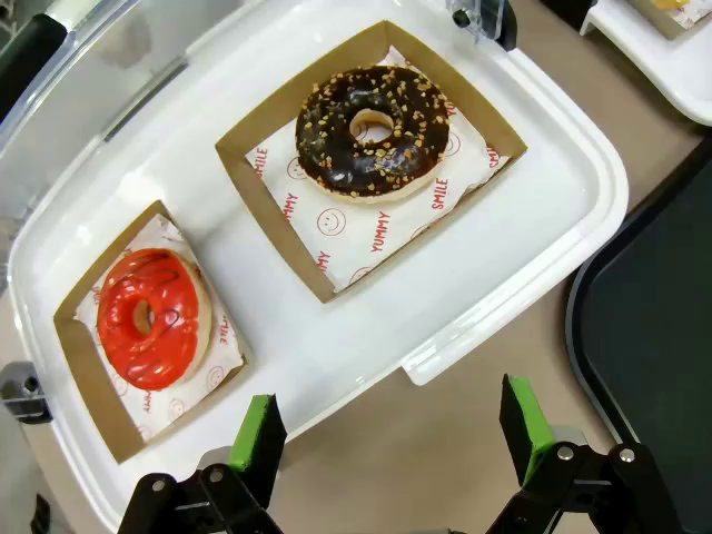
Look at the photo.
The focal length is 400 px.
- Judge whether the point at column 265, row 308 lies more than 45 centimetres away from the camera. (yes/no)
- no
